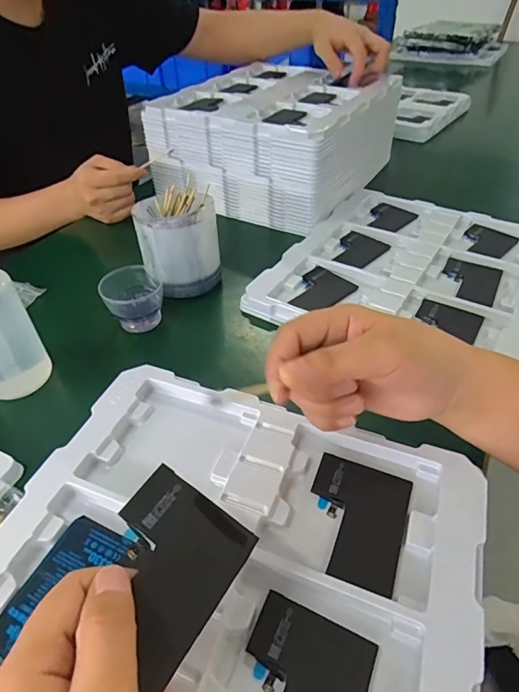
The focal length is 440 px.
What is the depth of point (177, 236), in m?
0.452
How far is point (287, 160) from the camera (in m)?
0.629
